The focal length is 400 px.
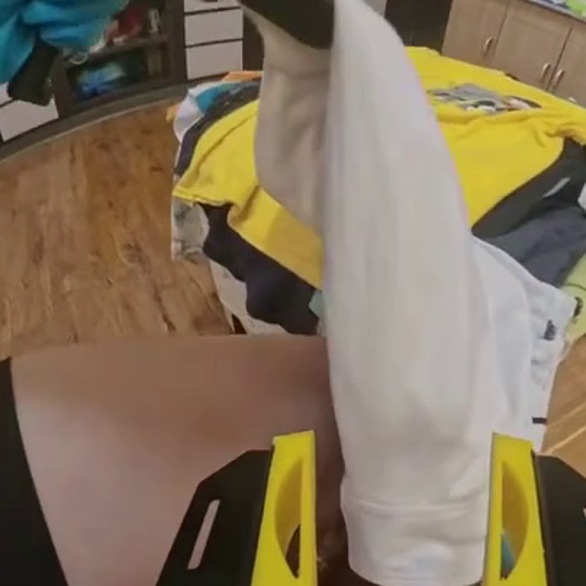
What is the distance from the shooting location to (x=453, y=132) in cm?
51.0

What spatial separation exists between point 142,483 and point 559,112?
718 millimetres

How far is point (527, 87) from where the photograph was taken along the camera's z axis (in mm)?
669

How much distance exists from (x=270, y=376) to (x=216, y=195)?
0.302 metres

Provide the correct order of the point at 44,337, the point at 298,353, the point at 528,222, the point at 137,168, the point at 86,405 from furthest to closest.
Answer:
the point at 137,168
the point at 44,337
the point at 528,222
the point at 298,353
the point at 86,405

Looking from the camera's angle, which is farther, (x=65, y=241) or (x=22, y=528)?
(x=65, y=241)

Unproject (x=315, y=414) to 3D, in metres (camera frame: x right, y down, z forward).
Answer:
(0.013, 0.075, 0.247)

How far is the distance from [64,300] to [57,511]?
3.913 ft

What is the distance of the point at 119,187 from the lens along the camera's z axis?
1715 mm

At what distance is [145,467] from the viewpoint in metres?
0.204

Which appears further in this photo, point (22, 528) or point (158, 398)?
point (158, 398)

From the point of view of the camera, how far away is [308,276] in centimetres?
38.7

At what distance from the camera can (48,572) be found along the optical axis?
158 mm

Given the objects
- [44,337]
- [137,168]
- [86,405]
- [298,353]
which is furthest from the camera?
[137,168]

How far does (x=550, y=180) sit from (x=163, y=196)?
1446 mm

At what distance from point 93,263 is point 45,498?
1.292m

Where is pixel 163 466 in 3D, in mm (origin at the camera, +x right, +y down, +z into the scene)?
(-75, 89, 207)

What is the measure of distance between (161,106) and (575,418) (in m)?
2.816

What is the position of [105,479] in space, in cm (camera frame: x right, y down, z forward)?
(-10.5, 9.0, 19.4)

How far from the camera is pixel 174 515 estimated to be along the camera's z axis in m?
0.196

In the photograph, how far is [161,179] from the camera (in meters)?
1.742

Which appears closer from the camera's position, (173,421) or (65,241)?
(173,421)

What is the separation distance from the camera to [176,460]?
8.31 inches
